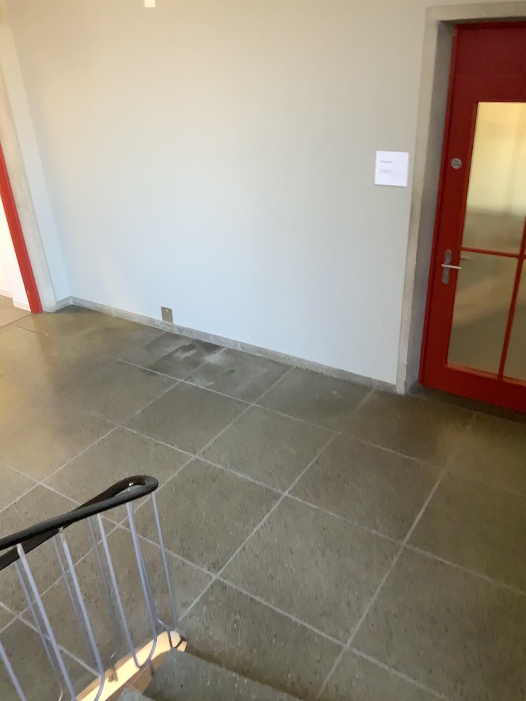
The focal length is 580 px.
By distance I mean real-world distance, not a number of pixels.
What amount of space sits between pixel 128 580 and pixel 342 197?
266 centimetres

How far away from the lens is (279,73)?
3.76m

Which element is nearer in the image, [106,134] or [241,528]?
[241,528]

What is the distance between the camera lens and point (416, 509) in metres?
3.26

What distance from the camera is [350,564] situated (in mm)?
2951

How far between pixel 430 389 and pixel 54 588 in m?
2.79

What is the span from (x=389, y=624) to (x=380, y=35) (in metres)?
3.12

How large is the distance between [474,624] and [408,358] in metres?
1.92

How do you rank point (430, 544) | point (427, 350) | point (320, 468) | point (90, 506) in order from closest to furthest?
point (90, 506) → point (430, 544) → point (320, 468) → point (427, 350)

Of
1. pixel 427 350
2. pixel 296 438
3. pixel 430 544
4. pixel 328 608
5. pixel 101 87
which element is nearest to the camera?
pixel 328 608

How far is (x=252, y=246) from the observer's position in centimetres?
449

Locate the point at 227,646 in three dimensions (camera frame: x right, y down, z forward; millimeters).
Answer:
(-154, 1357, 2600)

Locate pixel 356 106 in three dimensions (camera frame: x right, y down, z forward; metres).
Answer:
(0.58, -1.45, 3.57)

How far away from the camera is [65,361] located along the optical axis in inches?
195

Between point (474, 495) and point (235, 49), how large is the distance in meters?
3.19

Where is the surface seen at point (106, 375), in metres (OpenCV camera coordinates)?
(-1.26, 0.26, 4.72)

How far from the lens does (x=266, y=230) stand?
14.3 ft

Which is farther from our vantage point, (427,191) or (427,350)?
(427,350)

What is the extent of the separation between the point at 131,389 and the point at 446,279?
247 centimetres

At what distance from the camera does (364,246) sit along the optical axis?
13.0 feet

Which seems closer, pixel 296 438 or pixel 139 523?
pixel 139 523

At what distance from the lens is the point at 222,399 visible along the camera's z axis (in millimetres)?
4332

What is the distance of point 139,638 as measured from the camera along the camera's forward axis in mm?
2514
